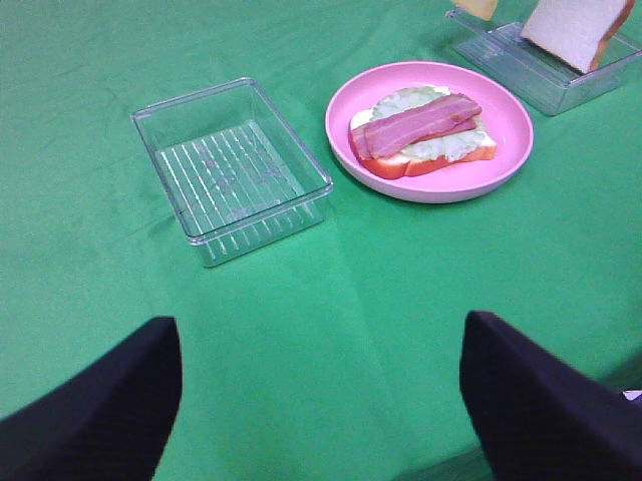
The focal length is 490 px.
By how much, and which way, is the sandwich located at (419, 130) off to the side of the gripper in mm? A rough figure will do. Answer in a sentence.
Answer:
Laterally, the sandwich located at (419, 130) lies away from the gripper tips by 108 mm right.
Camera-to-sandwich located at (419, 130) range in mm? A rough figure will do. Answer in a sentence.
Answer:
From where the picture was taken, the sandwich located at (419, 130) is about 501 mm away.
How far should you strafe to line up with the plate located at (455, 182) in mm? A rough figure will do. Answer in a sentence.
Answer:
The left/right displacement of the plate relative to the tool tip is 141 mm right.
Give the along-axis distance from the fingertip plane to the plate. Answer in mm. A rough figure will do. Answer in a sentence.
Answer:
Along the gripper's pointing direction, the plate lies ahead of the fingertips by 369 mm.
